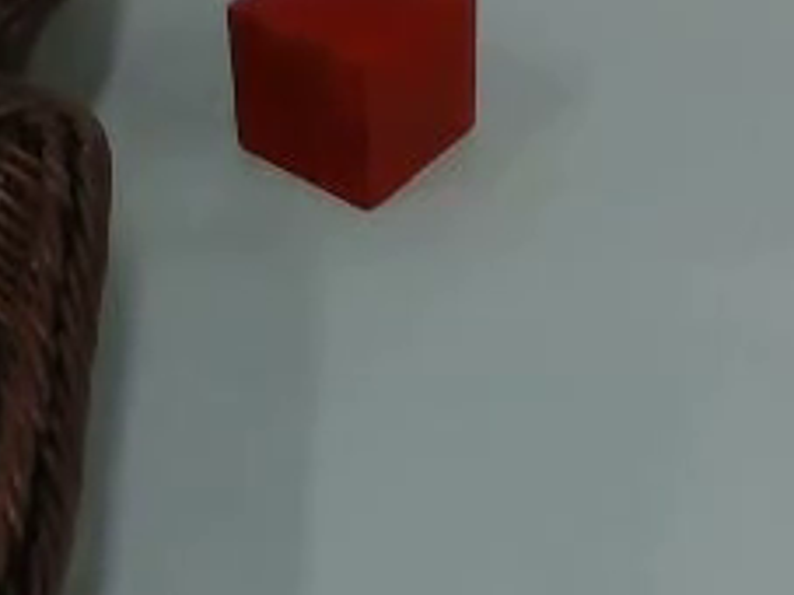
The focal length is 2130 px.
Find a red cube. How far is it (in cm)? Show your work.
Position in the image: (358, 43)
Edges: (236, 70), (473, 70)
Apparent span = 473 - 236 = 237 px
True span ~ 6.6 cm
Distance from the camera = focal length * true span / apparent span = 2130 * 6.6 / 237 = 59.3 cm
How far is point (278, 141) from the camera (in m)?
0.599
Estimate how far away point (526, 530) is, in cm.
51.5
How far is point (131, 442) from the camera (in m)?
0.539
